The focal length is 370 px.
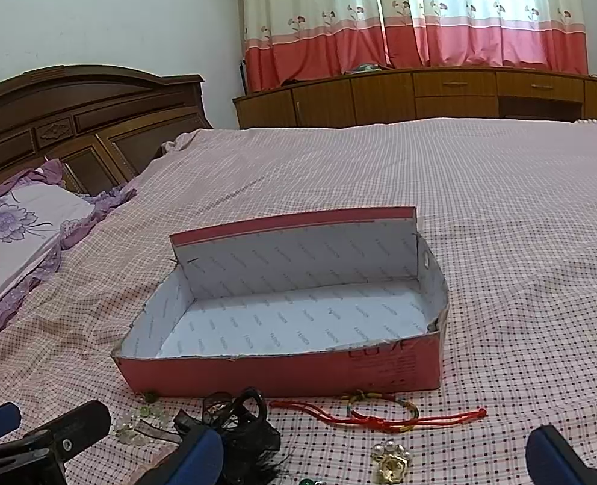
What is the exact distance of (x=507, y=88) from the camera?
1.882m

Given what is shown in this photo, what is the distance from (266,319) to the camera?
364 millimetres

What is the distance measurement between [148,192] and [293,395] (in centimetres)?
79.8

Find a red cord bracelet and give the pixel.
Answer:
(378, 414)

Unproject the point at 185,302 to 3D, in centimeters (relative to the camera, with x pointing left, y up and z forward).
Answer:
(13.5, -6.5, 42.0)

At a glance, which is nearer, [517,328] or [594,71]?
[517,328]

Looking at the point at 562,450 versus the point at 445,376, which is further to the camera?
the point at 445,376

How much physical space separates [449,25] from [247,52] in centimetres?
136.6

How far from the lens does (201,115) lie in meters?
1.815

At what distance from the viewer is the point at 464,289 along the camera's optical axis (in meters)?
0.335

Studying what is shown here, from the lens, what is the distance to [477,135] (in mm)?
937

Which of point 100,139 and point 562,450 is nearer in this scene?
point 562,450

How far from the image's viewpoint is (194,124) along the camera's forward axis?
5.644 ft

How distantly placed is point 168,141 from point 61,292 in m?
1.100

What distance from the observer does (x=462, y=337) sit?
0.272 meters

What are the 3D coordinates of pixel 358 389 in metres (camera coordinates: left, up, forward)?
(-0.041, -0.104, 0.245)

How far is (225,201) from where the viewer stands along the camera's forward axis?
799 millimetres

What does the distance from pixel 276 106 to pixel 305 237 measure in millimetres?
2138

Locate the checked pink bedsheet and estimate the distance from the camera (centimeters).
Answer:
[582, 279], 28.8 centimeters
